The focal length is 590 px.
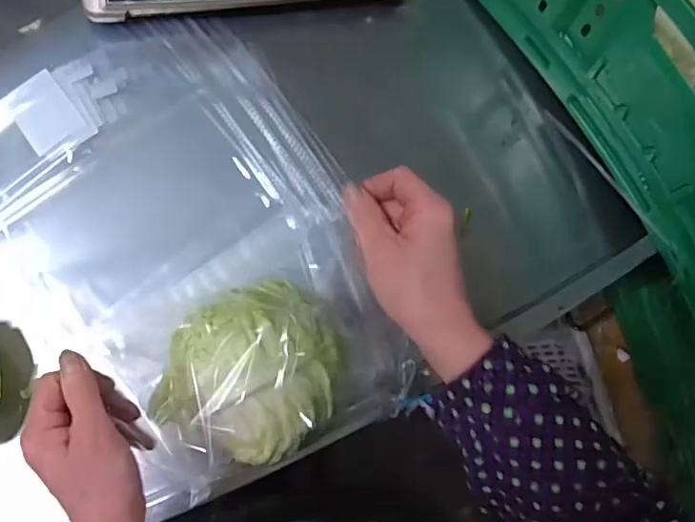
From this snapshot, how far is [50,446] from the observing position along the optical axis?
28.8cm

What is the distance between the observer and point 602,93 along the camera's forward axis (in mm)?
534

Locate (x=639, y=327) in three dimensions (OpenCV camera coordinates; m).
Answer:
(0.447, 0.089, 0.804)

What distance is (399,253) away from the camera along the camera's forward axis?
0.356m

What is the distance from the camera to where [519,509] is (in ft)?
1.140

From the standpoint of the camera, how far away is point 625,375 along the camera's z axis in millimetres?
897

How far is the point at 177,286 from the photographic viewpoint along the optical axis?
0.496 meters

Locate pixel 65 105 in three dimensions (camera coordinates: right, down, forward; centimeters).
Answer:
(-26.3, -15.4, 50.0)

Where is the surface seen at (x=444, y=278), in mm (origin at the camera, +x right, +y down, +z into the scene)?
(59, 10, 355)

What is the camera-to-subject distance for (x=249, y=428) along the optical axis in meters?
0.382

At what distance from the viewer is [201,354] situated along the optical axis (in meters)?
0.384

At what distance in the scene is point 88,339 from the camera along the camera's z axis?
1.576ft
